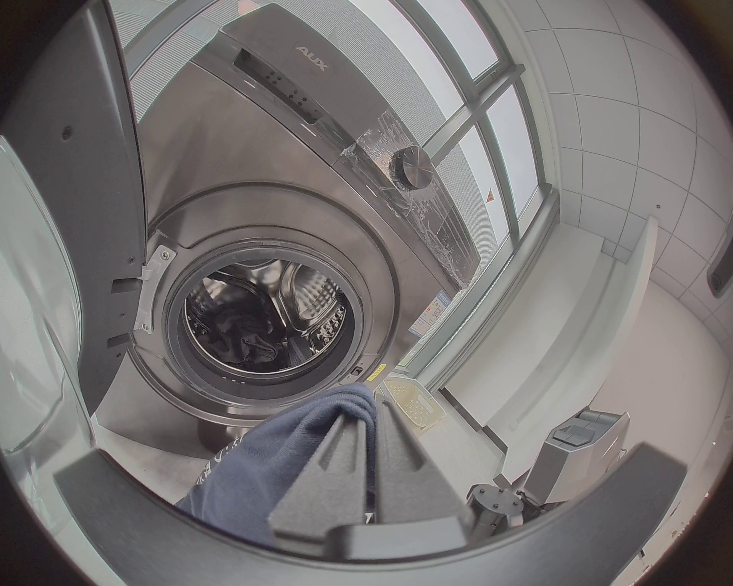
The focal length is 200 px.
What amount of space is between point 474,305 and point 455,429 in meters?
1.272

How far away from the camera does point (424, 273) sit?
345 millimetres

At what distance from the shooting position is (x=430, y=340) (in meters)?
2.040

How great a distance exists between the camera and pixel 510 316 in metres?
2.123

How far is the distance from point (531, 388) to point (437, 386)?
45.55 inches

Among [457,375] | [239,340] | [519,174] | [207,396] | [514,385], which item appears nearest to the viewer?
[207,396]

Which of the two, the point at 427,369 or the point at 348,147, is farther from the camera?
the point at 427,369

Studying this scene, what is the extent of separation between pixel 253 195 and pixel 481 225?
6.274 ft

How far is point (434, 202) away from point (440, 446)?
5.227 feet

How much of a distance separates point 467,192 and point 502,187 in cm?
51.7

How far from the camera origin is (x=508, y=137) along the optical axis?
1175 mm

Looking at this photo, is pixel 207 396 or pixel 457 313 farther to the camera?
pixel 457 313

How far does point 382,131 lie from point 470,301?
2.085 metres

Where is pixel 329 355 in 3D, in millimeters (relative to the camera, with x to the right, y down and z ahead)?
(-76, 133, 399)

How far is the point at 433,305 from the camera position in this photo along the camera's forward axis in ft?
1.328

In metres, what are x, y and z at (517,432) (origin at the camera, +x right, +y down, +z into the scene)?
(1.787, 1.656, 1.639)

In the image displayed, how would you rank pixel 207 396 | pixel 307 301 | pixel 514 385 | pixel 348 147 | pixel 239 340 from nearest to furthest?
pixel 348 147
pixel 207 396
pixel 239 340
pixel 307 301
pixel 514 385

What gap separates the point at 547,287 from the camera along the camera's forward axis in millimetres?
1918

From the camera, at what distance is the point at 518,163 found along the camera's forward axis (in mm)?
1385

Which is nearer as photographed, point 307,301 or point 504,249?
point 307,301

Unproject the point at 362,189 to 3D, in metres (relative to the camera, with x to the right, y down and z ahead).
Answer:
(-0.004, -0.126, 0.227)

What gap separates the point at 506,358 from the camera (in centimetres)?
199.5

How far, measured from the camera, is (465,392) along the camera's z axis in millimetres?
2122
